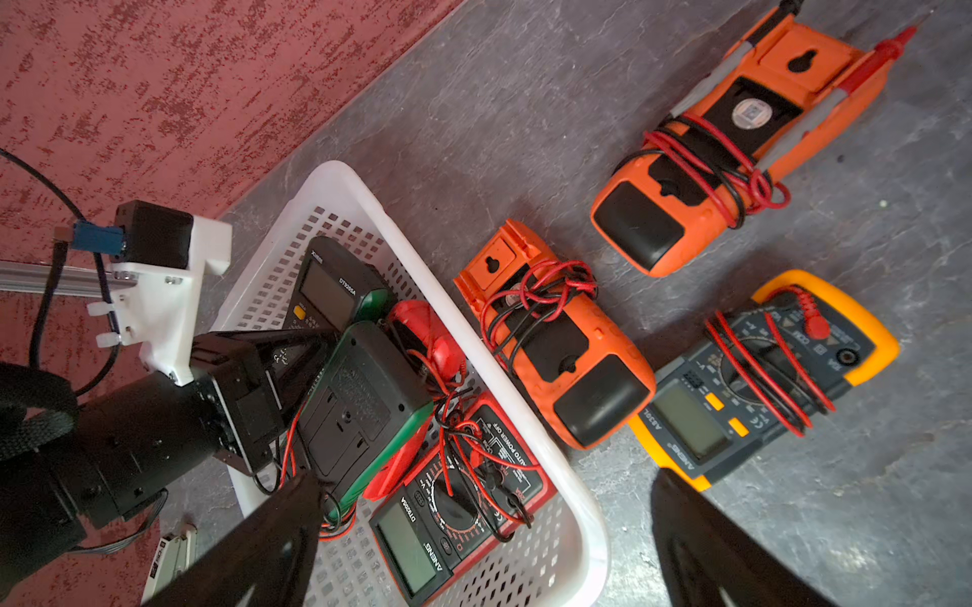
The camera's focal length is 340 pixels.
In the picture, would the orange meter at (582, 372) be moved right or left to get to the yellow multimeter?
Options: left | right
right
which way does the yellow multimeter move in the image to get to the white basket at (548, 567), up or down?
Options: up | down
down
Would the fingertips stop short of being level with the orange meter if the gripper moved 3 in the way it points?
Options: No | Yes
Yes
right or left: where does the white basket at (548, 567) have to go to get to the yellow multimeter?
Options: left | right
right
